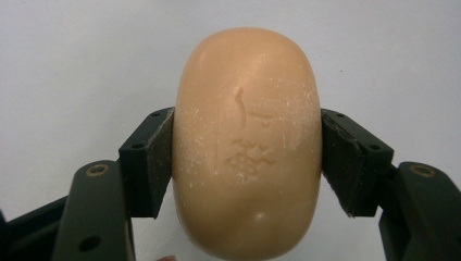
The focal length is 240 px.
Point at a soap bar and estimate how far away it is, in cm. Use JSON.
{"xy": [247, 128], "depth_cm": 7.6}
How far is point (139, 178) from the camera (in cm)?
7.1
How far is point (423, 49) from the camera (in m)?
0.187
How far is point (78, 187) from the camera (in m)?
0.062
